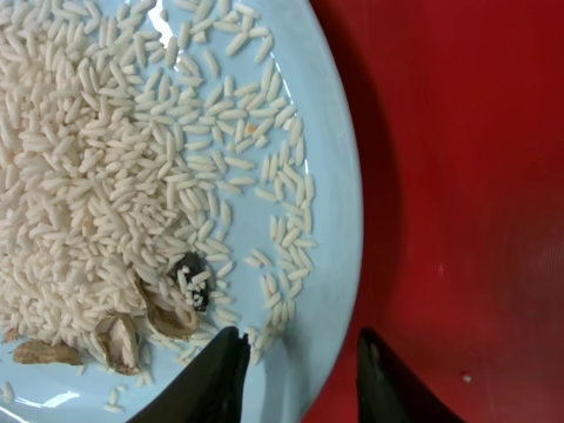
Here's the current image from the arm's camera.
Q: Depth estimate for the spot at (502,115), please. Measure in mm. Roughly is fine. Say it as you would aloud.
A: eighty-five millimetres
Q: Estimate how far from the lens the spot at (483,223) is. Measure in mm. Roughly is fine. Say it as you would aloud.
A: ninety-three millimetres
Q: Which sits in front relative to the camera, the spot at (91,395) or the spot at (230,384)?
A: the spot at (230,384)
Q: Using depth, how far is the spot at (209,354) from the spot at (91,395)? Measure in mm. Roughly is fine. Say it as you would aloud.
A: seventy-seven millimetres
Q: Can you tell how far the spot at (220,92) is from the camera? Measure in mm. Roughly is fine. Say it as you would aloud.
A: ninety-six millimetres
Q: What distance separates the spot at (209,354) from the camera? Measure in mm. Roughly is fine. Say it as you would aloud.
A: seventy-seven millimetres
